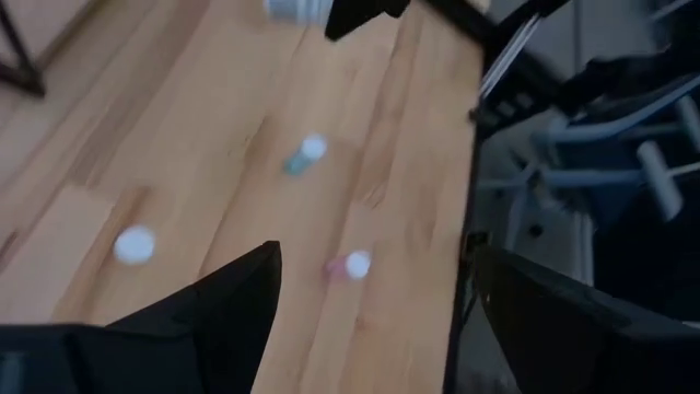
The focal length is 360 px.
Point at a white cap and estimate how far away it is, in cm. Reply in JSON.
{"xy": [358, 262], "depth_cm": 36.8}
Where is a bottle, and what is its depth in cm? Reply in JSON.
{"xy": [310, 153], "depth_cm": 37.2}
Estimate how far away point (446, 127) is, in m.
0.59
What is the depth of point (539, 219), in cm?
212.5
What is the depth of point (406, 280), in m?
0.47
